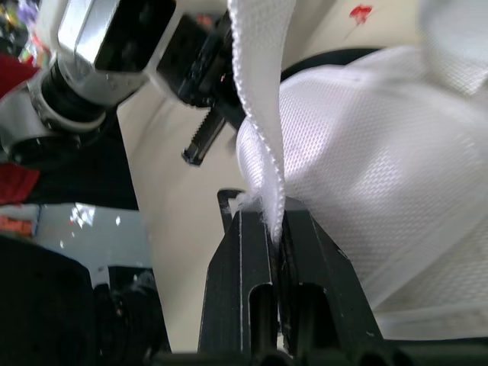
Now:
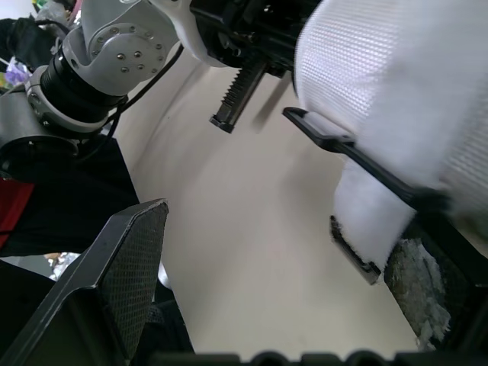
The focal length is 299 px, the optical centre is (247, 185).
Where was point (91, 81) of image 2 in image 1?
[84, 95]
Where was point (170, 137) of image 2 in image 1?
[160, 139]
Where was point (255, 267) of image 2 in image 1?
hidden
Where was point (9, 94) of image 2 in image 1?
[16, 95]
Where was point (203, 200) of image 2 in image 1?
[180, 211]
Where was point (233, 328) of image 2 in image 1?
[190, 325]
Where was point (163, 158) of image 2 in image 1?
[153, 158]
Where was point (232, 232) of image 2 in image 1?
[198, 247]
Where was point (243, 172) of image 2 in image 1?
[211, 197]
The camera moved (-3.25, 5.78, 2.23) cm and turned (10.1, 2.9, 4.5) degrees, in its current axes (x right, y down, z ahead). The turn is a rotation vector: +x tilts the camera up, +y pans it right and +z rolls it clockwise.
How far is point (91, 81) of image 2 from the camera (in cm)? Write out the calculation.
Same point in image 1: (84, 95)
Lens distortion: small
With the camera's turn undone = (84, 95) rotated by (-10.1, -2.9, -4.5) degrees = (65, 162)
Shift in y = 162 - 81 = 81 px
Pixels from centre = 162 - 185 = -23 px
Depth = (focal length * move down - pixels from centre * move ahead) / shift = (299 * 5.78 - (-23) * 2.23) / 81 = (1728.22 - (-51.29)) / 81 = 1779.51 / 81 = 22.0 cm
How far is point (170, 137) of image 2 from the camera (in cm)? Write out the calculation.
Same point in image 1: (160, 139)
Lens distortion: small
With the camera's turn undone = (160, 139) rotated by (-10.1, -2.9, -4.5) degrees = (143, 199)
Shift in y = 199 - 137 = 62 px
Pixels from centre = 199 - 185 = 14 px
Depth = (focal length * move down - pixels from centre * move ahead) / shift = (299 * 5.78 - 14 * 2.23) / 62 = (1728.22 - 31.22) / 62 = 1697 / 62 = 27.4 cm
